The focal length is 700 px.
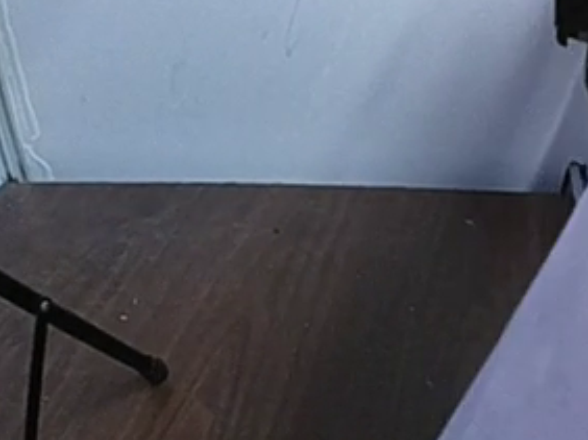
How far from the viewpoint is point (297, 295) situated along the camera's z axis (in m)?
0.591

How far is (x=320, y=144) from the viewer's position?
815 millimetres

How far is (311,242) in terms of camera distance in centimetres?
66.4

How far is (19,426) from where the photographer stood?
1.593 ft

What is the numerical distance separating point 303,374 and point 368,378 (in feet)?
0.156

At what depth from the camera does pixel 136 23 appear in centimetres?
80.6

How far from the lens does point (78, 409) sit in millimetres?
497

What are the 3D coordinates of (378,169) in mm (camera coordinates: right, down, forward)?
(98, -58, 809)

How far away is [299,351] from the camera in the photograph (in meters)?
0.527

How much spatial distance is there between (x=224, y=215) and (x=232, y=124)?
152 mm

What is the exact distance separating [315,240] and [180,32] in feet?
1.033

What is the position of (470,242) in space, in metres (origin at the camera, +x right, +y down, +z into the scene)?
(0.162, 0.021, 0.633)

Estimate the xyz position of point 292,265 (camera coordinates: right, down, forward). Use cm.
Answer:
(-0.1, 4.1, 63.2)

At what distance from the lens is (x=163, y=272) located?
648mm

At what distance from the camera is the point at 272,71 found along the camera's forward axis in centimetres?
78.9

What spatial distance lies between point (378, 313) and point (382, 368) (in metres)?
0.065

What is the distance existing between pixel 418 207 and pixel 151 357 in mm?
325
